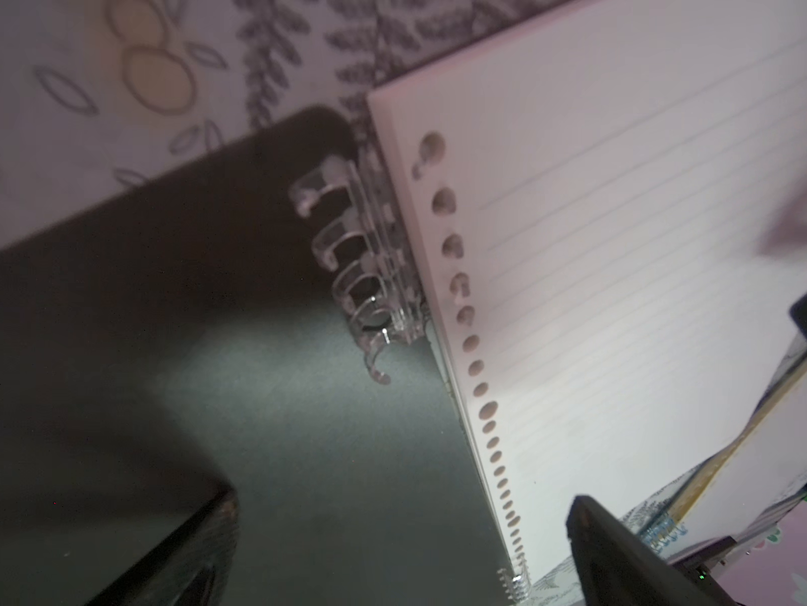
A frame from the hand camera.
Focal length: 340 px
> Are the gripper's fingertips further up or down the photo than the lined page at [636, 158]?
In the photo, the gripper's fingertips appear further down.
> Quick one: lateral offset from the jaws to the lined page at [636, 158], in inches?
Should be 2 inches to the right.
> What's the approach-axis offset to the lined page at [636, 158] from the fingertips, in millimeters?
About 29 millimeters along the axis.
